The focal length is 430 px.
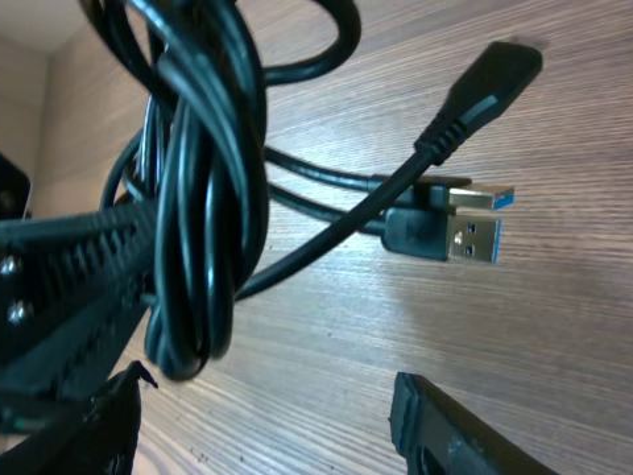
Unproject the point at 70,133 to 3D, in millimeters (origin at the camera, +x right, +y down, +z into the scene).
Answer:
(-430, -181, 704)

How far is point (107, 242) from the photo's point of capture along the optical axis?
0.151 meters

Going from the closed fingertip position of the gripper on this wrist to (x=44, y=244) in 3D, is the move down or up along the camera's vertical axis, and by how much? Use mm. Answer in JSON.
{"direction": "up", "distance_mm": 32}

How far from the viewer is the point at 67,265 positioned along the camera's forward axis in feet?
0.482

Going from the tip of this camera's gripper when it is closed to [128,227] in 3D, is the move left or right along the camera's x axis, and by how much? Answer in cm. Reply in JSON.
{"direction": "left", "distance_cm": 6.0}

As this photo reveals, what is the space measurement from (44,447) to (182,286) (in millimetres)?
56

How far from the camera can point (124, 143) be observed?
1.872 ft

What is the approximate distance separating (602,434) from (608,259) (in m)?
0.086

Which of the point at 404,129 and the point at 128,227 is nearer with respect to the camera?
the point at 128,227

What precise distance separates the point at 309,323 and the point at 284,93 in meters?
0.205

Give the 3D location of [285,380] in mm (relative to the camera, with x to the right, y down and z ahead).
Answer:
(-26, 117, 350)

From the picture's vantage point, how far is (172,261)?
10.8 centimetres

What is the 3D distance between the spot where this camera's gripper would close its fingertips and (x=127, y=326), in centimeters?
8.8

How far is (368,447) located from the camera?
299mm

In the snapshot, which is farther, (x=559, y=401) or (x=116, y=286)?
(x=559, y=401)

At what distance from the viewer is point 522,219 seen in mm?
256

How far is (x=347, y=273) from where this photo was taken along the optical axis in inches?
12.75

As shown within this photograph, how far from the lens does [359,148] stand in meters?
0.329

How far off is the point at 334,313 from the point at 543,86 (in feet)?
0.649

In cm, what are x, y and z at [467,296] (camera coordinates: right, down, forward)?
(9.0, 3.6, 26.9)

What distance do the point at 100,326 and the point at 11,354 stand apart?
2.9cm

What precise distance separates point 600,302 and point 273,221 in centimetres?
23.8

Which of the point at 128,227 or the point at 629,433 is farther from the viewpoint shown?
the point at 629,433

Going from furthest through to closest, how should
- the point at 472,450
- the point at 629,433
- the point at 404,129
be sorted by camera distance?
the point at 404,129 > the point at 629,433 > the point at 472,450

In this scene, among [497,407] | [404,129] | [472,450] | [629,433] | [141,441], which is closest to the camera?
[472,450]

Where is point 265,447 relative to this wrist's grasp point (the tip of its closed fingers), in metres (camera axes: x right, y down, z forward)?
(-0.033, 0.142, 0.262)

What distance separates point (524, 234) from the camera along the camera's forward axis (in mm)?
254
